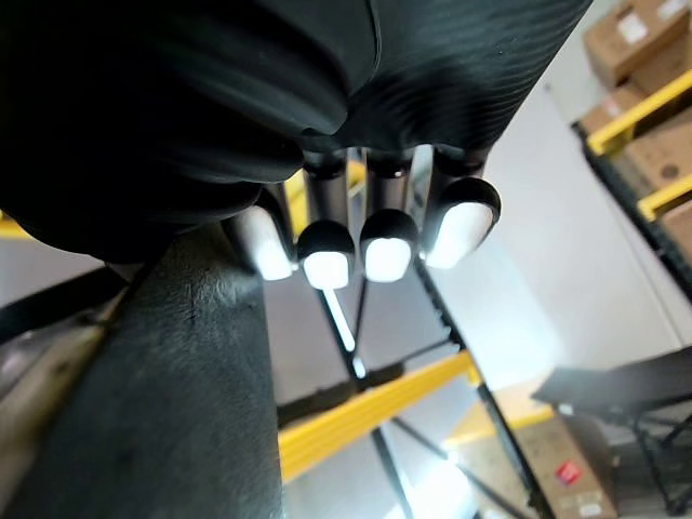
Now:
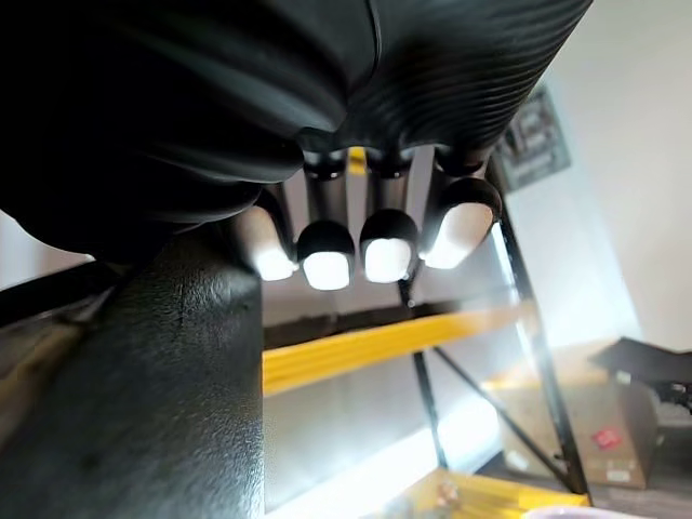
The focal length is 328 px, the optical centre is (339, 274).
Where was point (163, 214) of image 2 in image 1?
on the gripper
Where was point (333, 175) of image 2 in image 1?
on the gripper
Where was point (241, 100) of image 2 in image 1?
on the gripper
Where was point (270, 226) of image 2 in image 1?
on the gripper
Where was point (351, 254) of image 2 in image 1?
on the gripper
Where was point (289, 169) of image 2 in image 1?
on the gripper
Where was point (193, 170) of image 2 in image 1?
on the gripper
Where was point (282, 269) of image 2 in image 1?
on the gripper
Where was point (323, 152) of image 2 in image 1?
on the gripper
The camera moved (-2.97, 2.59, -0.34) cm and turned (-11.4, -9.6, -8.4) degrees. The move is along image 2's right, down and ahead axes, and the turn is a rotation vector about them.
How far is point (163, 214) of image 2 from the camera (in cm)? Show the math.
In image 1: it moves with the camera, so can't triangulate
Depth ~ 6.7 cm
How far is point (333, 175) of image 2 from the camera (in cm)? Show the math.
In image 1: it moves with the camera, so can't triangulate
Depth ~ 11.2 cm
